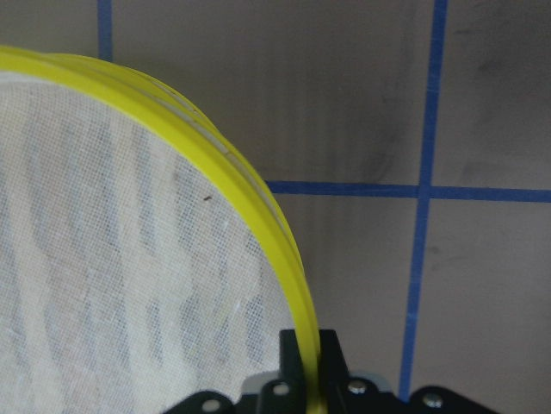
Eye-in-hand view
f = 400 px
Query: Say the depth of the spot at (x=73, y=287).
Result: 17.1 cm
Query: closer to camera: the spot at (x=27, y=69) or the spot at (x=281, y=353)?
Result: the spot at (x=27, y=69)
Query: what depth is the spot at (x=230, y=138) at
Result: 30.0 cm
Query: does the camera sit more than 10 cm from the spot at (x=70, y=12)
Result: yes
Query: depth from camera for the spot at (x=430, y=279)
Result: 32.5 cm
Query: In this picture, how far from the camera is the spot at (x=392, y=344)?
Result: 33.5 cm
